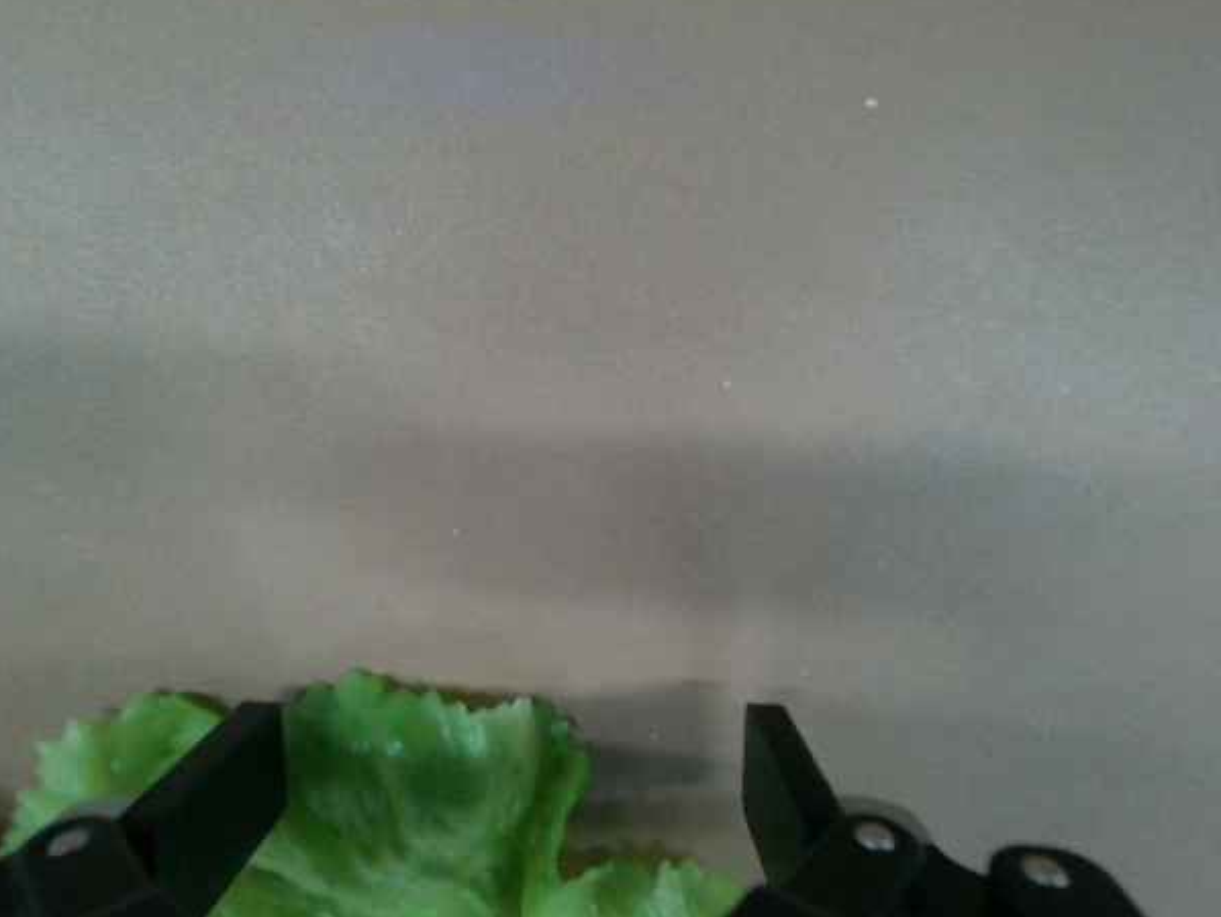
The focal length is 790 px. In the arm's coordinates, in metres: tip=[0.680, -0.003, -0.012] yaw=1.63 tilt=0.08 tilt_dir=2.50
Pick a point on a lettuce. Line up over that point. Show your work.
Lettuce: at (405, 799)
Where the gripper would land: (520, 721)
Gap right in the picture ≈ -0.020 m
Gap up in the picture ≈ -0.002 m
Picture right, in the arm's axes = (cos(yaw), sin(yaw)) = (cos(1.63), sin(1.63)) = (-0.059, 0.998)
Picture up, in the arm's axes = (-sin(yaw), cos(yaw)) = (-0.998, -0.059)
Move = gap right × picture right + gap up × picture up = -0.020 × (-0.059, 0.998) + (-0.002) × (-0.998, -0.059) = (0.003, -0.020) m
New position = tip + move = (0.680, -0.003) + (0.003, -0.020) = (0.683, -0.023) m
Length of the move = √(0.003² + (-0.020)²) = 0.02022 m
Lined up before the move (within 0.02 m)? 0.02022 ≥ 0.02, so no
